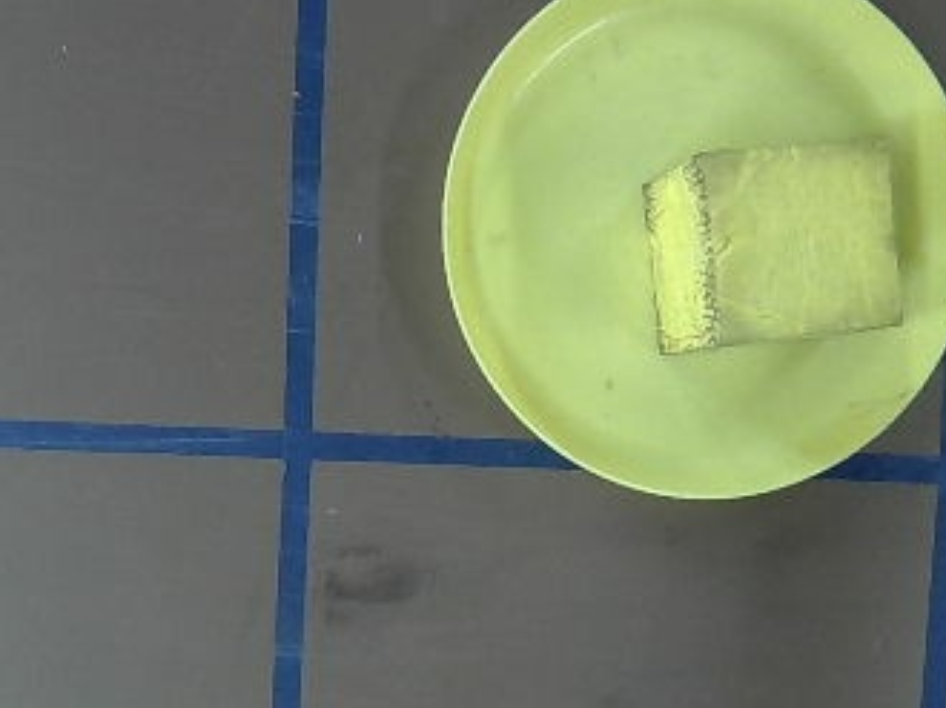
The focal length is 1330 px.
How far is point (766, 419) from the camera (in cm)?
46.8
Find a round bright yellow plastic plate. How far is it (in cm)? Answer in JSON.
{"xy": [683, 53], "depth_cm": 46.0}
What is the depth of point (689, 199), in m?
0.415
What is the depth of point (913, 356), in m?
0.460
